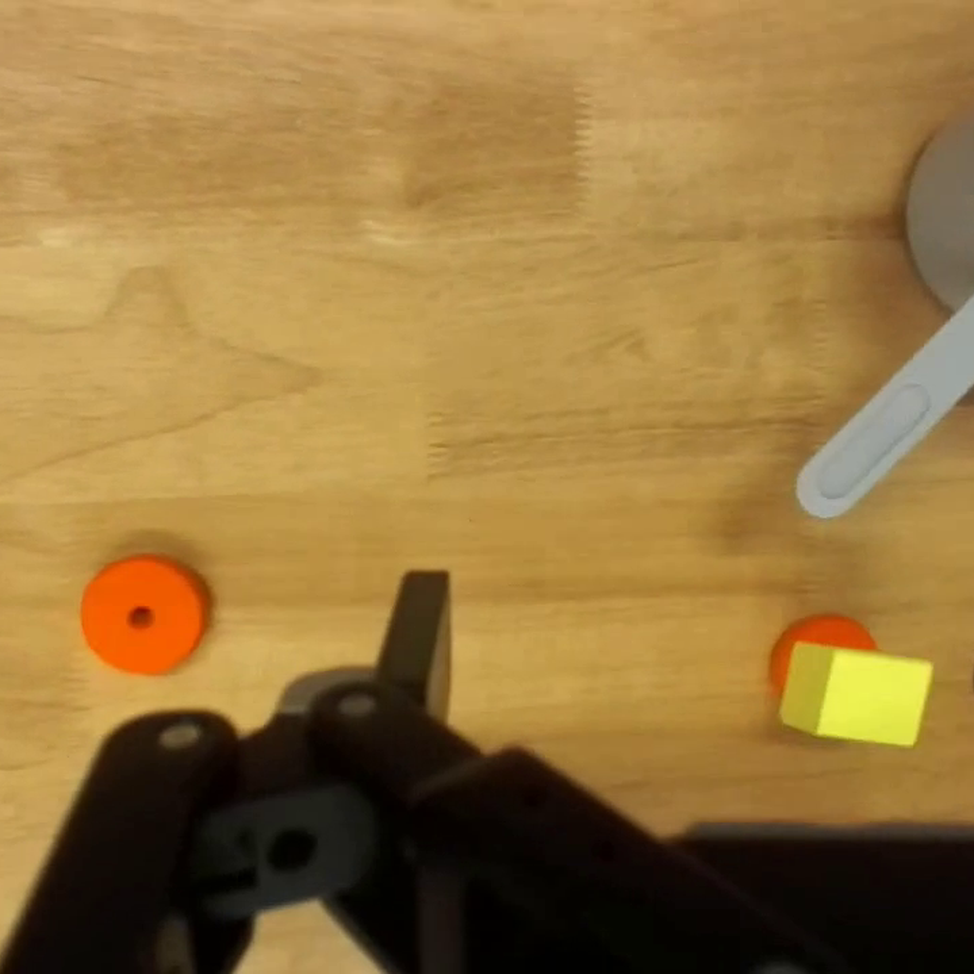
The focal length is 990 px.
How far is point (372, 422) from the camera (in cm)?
31.7
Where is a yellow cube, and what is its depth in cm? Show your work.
Pixel: (856, 691)
Opposite edges: (786, 686), (924, 703)
Span in the image = √((924 − 786)² + (703 − 686)²) = 139 px
True span ≈ 4.3 cm
Depth = focal length × true span ÷ span in the image = 990 × 4.3 ÷ 139 = 30.6 cm
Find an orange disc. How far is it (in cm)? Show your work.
Pixel: (141, 606)
Opposite edges: (81, 615), (207, 615)
Span in the image = 207 − 81 = 126 px
True span ≈ 3.7 cm
Depth = focal length × true span ÷ span in the image = 990 × 3.7 ÷ 126 = 29.1 cm
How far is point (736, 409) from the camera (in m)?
0.335
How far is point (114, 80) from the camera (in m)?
0.293
